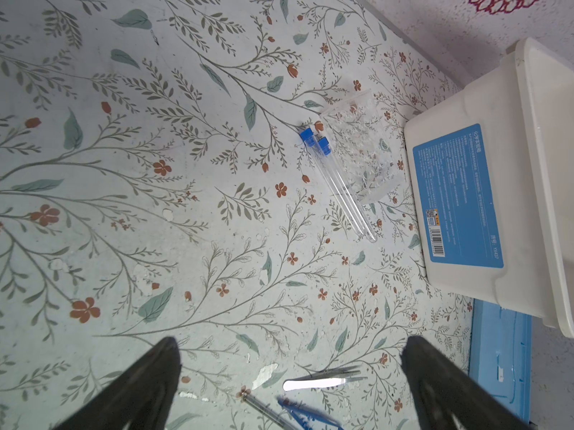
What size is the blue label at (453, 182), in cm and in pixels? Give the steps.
True size ≈ 18.1 cm
Opposite edges: (445, 135), (467, 264)
Size in pixels = √((467 − 445)² + (264 − 135)²) = 131 px
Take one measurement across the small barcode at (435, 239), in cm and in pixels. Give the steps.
True size ≈ 4.6 cm
Opposite edges: (434, 227), (438, 256)
Size in pixels = √((438 − 434)² + (256 − 227)²) = 29 px
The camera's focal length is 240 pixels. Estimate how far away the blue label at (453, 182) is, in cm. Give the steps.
Distance from the camera = focal length × true size ÷ size in pixels = 240 × 18.1 ÷ 131 = 33.2 cm
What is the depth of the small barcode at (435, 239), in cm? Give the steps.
Distance from the camera = focal length × true size ÷ size in pixels = 240 × 4.6 ÷ 29 = 38.1 cm
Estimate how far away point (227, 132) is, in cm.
26.6
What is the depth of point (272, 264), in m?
0.279
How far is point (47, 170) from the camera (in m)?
0.190
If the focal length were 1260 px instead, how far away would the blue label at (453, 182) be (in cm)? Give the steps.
Distance from the camera = focal length × true size ÷ size in pixels = 1260 × 18.1 ÷ 131 = 174.1 cm
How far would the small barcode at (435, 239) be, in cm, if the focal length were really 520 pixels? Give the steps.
Distance from the camera = focal length × true size ÷ size in pixels = 520 × 4.6 ÷ 29 = 82.5 cm
